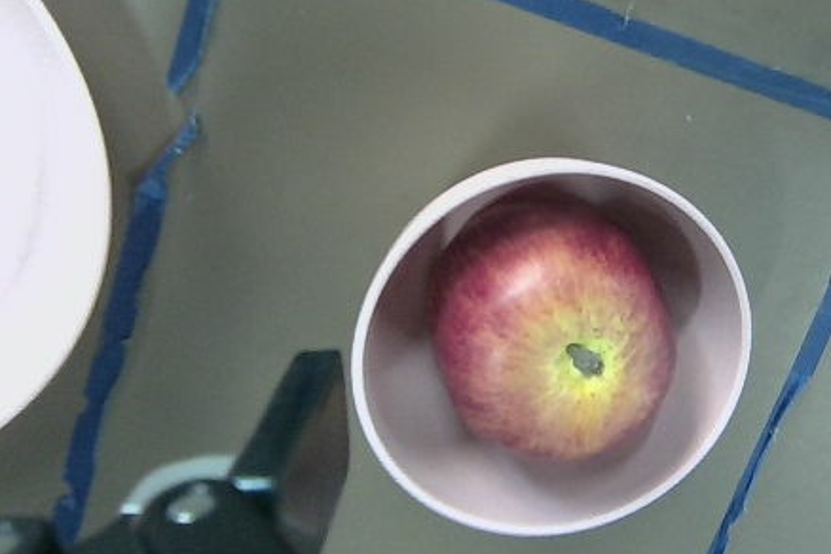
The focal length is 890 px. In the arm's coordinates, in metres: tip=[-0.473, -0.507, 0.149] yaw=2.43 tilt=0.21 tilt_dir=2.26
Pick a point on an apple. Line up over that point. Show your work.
Apple: at (553, 327)
Spot straight below the gripper: (512, 196)
Gap right in the image: about 0.006 m
Gap up in the image: about -0.029 m
Image right, in the arm's axes = (cos(yaw), sin(yaw)) = (cos(2.43), sin(2.43)) = (-0.757, 0.653)
Image up, in the arm's axes = (-sin(yaw), cos(yaw)) = (-0.653, -0.757)
Move = gap right * image right + gap up * image up = 0.006 * (-0.757, 0.653) + (-0.029) * (-0.653, -0.757) = (0.014, 0.026) m
Target = tip + move = (-0.473, -0.507) + (0.014, 0.026) = (-0.459, -0.481) m
Length of the move = sqrt(0.014^2 + 0.026^2) = 0.030 m
Lined up to begin with (within 0.02 m)? 0.030 >= 0.02, so no
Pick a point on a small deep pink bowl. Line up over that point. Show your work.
Small deep pink bowl: at (473, 482)
Spot straight below the gripper: (512, 196)
Gap right in the image: about -0.016 m
Gap up in the image: about -0.087 m
Image right, in the arm's axes = (cos(yaw), sin(yaw)) = (cos(2.43), sin(2.43)) = (-0.757, 0.653)
Image up, in the arm's axes = (-sin(yaw), cos(yaw)) = (-0.653, -0.757)
Move = gap right * image right + gap up * image up = -0.016 * (-0.757, 0.653) + (-0.087) * (-0.653, -0.757) = (0.069, 0.055) m
Target = tip + move = (-0.473, -0.507) + (0.069, 0.055) = (-0.404, -0.452) m
Length of the move = sqrt(0.069^2 + 0.055^2) = 0.088 m
Lined up to begin with (within 0.02 m)? 0.088 >= 0.02, so no
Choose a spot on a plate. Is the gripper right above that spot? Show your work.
Plate: at (18, 194)
Spot straight below the gripper: (512, 196)
Gap right in the image: about -0.145 m
Gap up in the image: about 0.004 m
Image right, in the arm's axes = (cos(yaw), sin(yaw)) = (cos(2.43), sin(2.43)) = (-0.757, 0.653)
Image up, in the arm's axes = (-sin(yaw), cos(yaw)) = (-0.653, -0.757)
Move = gap right * image right + gap up * image up = -0.145 * (-0.757, 0.653) + 0.004 * (-0.653, -0.757) = (0.107, -0.098) m
Target = tip + move = (-0.473, -0.507) + (0.107, -0.098) = (-0.366, -0.605) m
Length of the move = sqrt(0.107^2 + (-0.098)^2) = 0.145 m
Lined up (within 0.02 m)? 0.145 >= 0.02, so no
